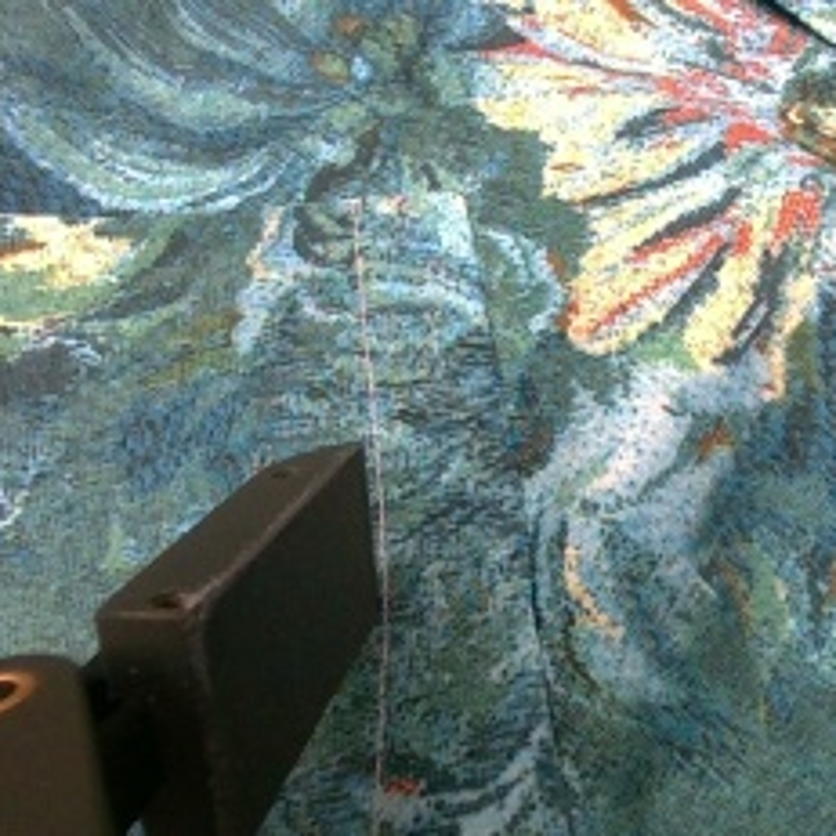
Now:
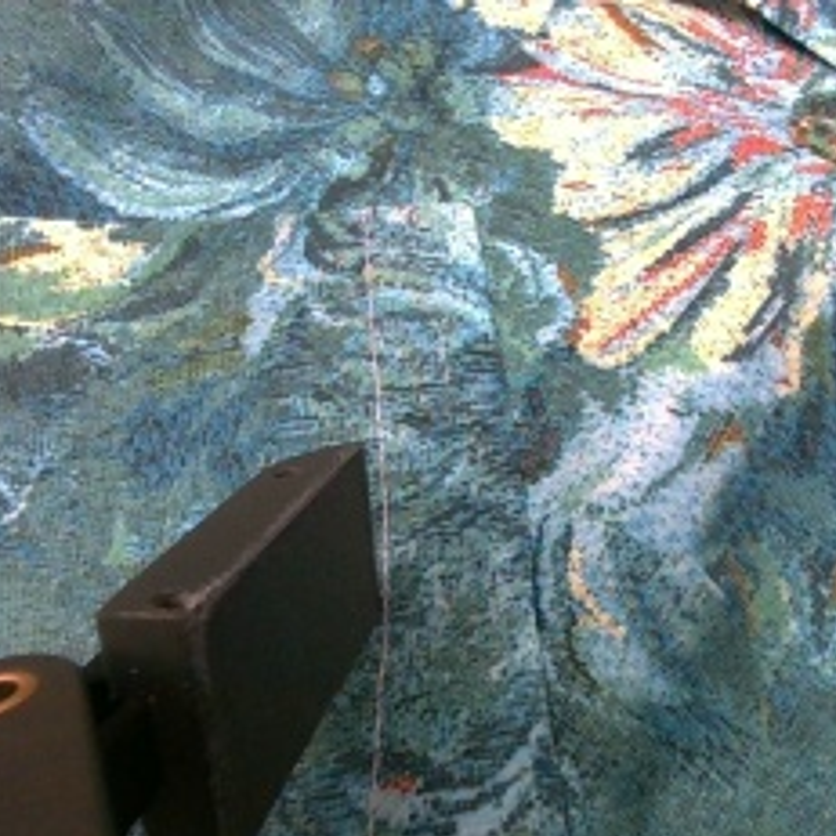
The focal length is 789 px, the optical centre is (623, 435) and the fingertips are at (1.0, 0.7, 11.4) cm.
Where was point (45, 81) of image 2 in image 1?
[19, 70]
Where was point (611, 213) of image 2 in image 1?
[600, 191]
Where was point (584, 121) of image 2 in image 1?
[571, 99]
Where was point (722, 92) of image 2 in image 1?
[711, 70]
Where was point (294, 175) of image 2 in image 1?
[280, 163]
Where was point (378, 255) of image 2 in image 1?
[368, 247]
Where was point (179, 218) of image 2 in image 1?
[164, 211]
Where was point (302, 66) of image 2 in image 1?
[283, 49]
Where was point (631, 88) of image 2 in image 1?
[620, 66]
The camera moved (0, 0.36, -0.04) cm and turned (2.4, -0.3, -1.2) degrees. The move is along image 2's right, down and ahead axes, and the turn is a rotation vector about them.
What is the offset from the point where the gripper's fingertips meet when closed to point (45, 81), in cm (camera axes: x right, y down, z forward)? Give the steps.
Same point in image 1: (19, 70)
Lens distortion: small
Without the rotation = (19, 70) rotated by (-2.4, 0.3, 1.2) degrees = (44, 99)
Parallax in y = 99 - 81 = 18 px
Pixels from centre = 99 - 435 = -336 px
Depth = (focal length * move down - pixels from centre * move ahead) / parallax = (789 * 0.36 - (-336) * (-0.04)) / 18 = (284.04 - 13.44) / 18 = 270.6 / 18 = 15.0 cm
Right of the camera ≈ -11.1 cm
Down from the camera ≈ -6.9 cm
Offset = (right, down, depth) - fingertips = (-11.1, -6.9, 15.0) - (1.0, 0.7, 11.4) = (-12.1, -7.6, 3.6) cm
Between the fingers? no
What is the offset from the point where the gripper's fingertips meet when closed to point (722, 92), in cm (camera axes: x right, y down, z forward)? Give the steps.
Same point in image 1: (711, 70)
Lens distortion: small
Without the rotation = (711, 70) rotated by (-2.4, 0.3, 1.2) degrees = (721, 111)
Parallax in y = 111 - 92 = 19 px
Pixels from centre = 111 - 435 = -324 px
Depth = (focal length * move down - pixels from centre * move ahead) / parallax = (789 * 0.36 - (-324) * (-0.04)) / 19 = (284.04 - 12.96) / 19 = 271.08 / 19 = 14.3 cm
Right of the camera = (x - centre x) * depth / focal length = (722 - 623) * 14.3 / 789 = 1.8 cm
Down from the camera = (y - centre y) * depth / focal length = (92 - 435) * 14.3 / 789 = -6.2 cm
Offset = (right, down, depth) - fingertips = (1.8, -6.2, 14.3) - (1.0, 0.7, 11.4) = (0.8, -6.9, 2.9) cm
Between the fingers? no
